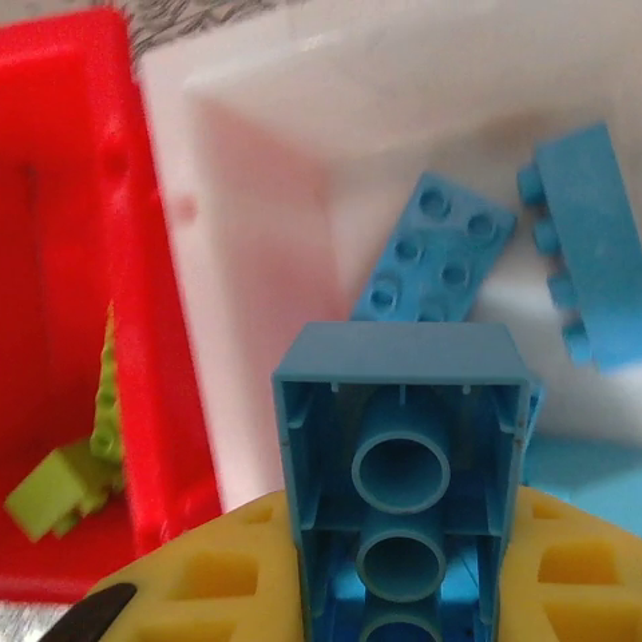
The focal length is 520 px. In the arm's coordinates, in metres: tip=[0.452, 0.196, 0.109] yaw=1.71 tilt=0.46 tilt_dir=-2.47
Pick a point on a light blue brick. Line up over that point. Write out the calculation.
Light blue brick: pixel (400, 403)
Spot straight below the gripper: (397, 519)
Offset right in the image ≈ 0.006 m
Offset up in the image ≈ 0.025 m
Image right, in the arm's axes = (cos(yaw), sin(yaw)) = (cos(1.71), sin(1.71)) = (-0.139, 0.990)
Image up, in the arm's axes = (-sin(yaw), cos(yaw)) = (-0.990, -0.139)
Move = offset right · image right + offset up · image up = 0.006 · (-0.139, 0.990) + 0.025 · (-0.990, -0.139) = (-0.026, 0.002) m
Goal = tip + move = (0.452, 0.196) + (-0.026, 0.002) = (0.426, 0.198) m
Distance to move = √((-0.026)² + 0.002²) = 0.026 m
Lined up before moving (within 0.02 m)? 0.026 ≥ 0.02, so no
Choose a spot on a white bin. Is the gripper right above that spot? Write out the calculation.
White bin: pixel (268, 121)
Spot straight below the gripper: (397, 519)
Offset right in the image ≈ -0.041 m
Offset up in the image ≈ 0.085 m
Image right, in the arm's axes = (cos(yaw), sin(yaw)) = (cos(1.71), sin(1.71)) = (-0.139, 0.990)
Image up, in the arm's axes = (-sin(yaw), cos(yaw)) = (-0.990, -0.139)
Move = offset right · image right + offset up · image up = -0.041 · (-0.139, 0.990) + 0.085 · (-0.990, -0.139) = (-0.078, -0.052) m
Goal = tip + move = (0.452, 0.196) + (-0.078, -0.052) = (0.374, 0.144) m
Distance to move = √((-0.078)² + (-0.052)²) = 0.094 m
Lined up (within 0.02 m)? 0.094 ≥ 0.02, so no
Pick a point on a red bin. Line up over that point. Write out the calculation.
Red bin: pixel (39, 201)
Spot straight below the gripper: (397, 519)
Offset right in the image ≈ -0.169 m
Offset up in the image ≈ 0.082 m
Image right, in the arm's axes = (cos(yaw), sin(yaw)) = (cos(1.71), sin(1.71)) = (-0.139, 0.990)
Image up, in the arm's axes = (-sin(yaw), cos(yaw)) = (-0.990, -0.139)
Move = offset right · image right + offset up · image up = -0.169 · (-0.139, 0.990) + 0.082 · (-0.990, -0.139) = (-0.058, -0.179) m
Goal = tip + move = (0.452, 0.196) + (-0.058, -0.179) = (0.394, 0.017) m
Distance to move = √((-0.058)² + (-0.179)²) = 0.188 m
Lined up before moving (within 0.02 m)? 0.188 ≥ 0.02, so no
